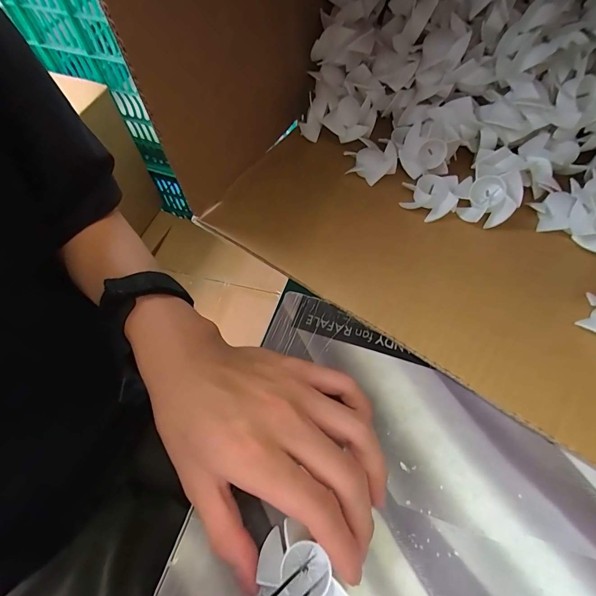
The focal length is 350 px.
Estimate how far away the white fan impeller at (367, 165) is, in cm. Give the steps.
Edges: (344, 154), (397, 154)
Real size ~ 4.7 cm
Size in the image = 397 - 344 = 53 px
Depth = focal length * real size / size in the image = 350 * 4.7 / 53 = 31.0 cm
